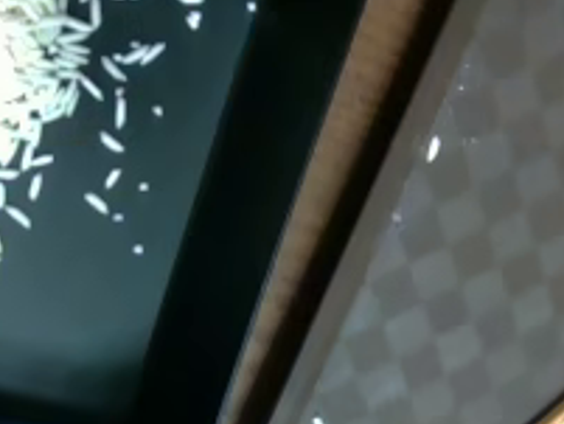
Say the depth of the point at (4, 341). 8.9 inches.
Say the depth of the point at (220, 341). 8.4 inches.
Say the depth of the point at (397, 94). 9.4 inches.
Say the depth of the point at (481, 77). 9.6 inches.
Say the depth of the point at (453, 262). 10.0 inches.
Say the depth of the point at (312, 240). 9.6 inches.
